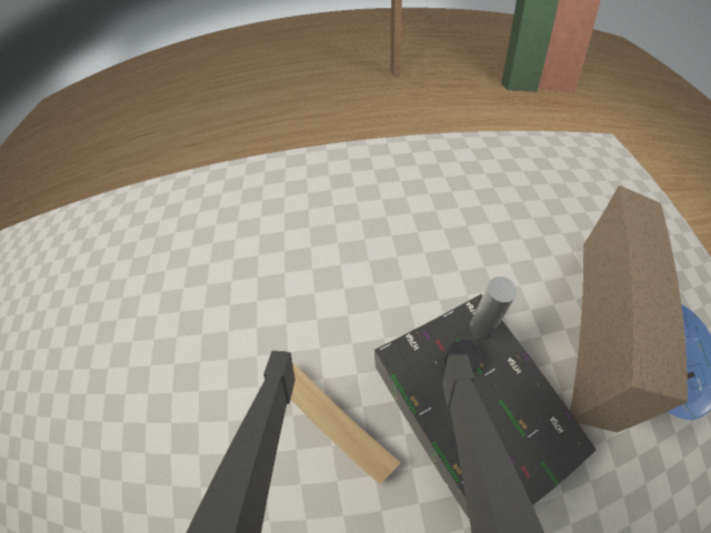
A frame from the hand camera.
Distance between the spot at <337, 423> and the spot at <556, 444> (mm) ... 159 millimetres
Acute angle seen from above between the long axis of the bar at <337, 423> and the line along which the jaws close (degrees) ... 42°
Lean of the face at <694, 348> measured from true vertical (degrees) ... 90°
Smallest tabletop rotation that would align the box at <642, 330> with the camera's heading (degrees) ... 29°
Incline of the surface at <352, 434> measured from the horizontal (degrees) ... 0°
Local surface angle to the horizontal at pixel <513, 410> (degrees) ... 0°
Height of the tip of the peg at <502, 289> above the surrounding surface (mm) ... 56 millimetres
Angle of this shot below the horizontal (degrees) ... 54°
